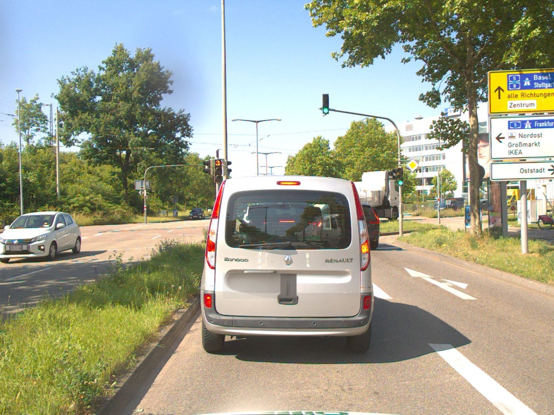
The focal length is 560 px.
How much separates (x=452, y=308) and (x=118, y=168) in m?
71.2

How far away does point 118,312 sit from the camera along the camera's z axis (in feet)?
20.3

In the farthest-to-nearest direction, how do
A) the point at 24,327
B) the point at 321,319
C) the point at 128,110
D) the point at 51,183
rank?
the point at 128,110 → the point at 51,183 → the point at 24,327 → the point at 321,319

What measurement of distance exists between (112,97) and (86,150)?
9.63m

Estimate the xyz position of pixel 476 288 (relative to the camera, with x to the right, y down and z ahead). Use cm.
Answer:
(377, 147, 1061)

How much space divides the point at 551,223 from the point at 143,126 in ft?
170

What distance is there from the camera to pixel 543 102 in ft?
50.6

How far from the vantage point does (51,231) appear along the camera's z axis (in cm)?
1807

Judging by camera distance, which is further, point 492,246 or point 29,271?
point 492,246

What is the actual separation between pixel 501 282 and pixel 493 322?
14.5ft

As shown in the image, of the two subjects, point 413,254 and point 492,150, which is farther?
point 413,254

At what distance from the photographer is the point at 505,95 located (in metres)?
15.5

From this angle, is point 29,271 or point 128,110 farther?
point 128,110

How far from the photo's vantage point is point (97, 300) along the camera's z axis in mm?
7085

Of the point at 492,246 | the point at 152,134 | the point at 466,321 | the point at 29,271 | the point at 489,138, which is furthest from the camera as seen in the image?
the point at 152,134

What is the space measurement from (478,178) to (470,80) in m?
3.20

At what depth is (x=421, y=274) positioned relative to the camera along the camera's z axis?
1258cm

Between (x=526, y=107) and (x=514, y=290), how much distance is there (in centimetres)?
697

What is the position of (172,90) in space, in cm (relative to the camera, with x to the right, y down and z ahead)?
(-1421, -1514, 7571)

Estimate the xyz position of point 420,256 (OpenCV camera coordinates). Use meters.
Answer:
(4.41, 1.44, 17.19)

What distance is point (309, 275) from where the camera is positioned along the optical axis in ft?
17.4

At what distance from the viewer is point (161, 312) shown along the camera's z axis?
6.50 m

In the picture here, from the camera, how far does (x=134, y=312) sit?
255 inches
